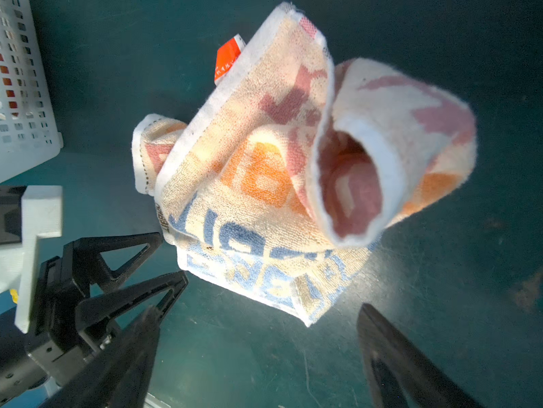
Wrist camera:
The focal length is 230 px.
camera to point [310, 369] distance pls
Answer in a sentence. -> From the viewpoint of this photo, point [310, 369] is 251 mm away.
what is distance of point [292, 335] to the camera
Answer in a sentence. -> The camera's distance to point [292, 335] comes out to 244 mm.
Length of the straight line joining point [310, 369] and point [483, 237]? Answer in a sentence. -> In the real scene, point [310, 369] and point [483, 237] are separated by 193 mm, point to point.
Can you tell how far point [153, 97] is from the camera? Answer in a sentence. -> Seen from the camera, point [153, 97] lies at a depth of 207 mm.
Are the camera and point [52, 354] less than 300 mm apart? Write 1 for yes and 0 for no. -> 1
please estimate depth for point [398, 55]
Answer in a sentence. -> The camera is separated from point [398, 55] by 143 mm.
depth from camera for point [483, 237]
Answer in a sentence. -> By my estimate, point [483, 237] is 162 mm from the camera.
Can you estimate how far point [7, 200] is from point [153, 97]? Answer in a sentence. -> Taking depth into account, point [153, 97] and point [7, 200] are 134 mm apart.
